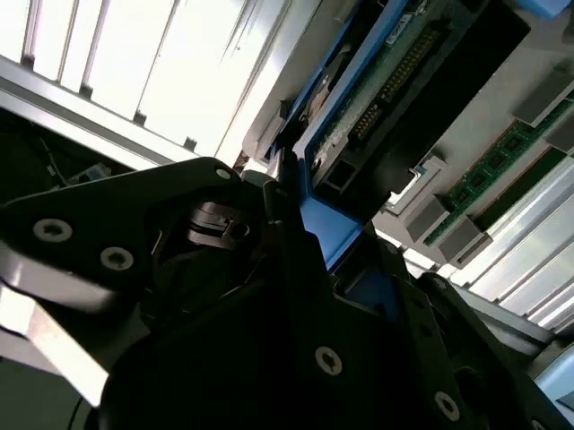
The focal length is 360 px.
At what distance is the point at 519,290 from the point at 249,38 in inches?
12.93

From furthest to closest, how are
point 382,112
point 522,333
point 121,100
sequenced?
point 522,333 > point 121,100 > point 382,112

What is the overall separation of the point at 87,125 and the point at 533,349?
47.8 cm

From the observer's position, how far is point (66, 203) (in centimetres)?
7.4

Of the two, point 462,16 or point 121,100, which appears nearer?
point 462,16

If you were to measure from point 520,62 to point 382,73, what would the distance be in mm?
183

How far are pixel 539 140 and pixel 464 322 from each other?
0.209 m

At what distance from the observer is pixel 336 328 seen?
0.072 metres

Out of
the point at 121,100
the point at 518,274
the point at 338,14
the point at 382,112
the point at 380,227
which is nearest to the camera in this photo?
the point at 382,112

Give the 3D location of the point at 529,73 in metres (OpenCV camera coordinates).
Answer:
(0.159, -0.092, 0.229)

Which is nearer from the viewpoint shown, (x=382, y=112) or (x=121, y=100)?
(x=382, y=112)

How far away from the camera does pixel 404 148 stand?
0.339ft

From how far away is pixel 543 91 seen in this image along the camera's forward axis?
0.227m

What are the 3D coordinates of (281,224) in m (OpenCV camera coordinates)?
(-0.001, 0.003, 0.097)

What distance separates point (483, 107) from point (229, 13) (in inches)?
7.11

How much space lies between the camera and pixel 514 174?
0.854ft

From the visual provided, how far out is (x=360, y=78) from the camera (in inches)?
4.81

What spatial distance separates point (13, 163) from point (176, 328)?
4.669 feet

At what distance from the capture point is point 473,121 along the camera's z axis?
0.245m

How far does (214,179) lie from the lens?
10.6 cm

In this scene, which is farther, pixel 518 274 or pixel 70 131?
pixel 518 274

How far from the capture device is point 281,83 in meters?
0.240

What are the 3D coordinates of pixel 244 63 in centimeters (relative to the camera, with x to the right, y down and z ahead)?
(-2.8, -10.1, 23.8)
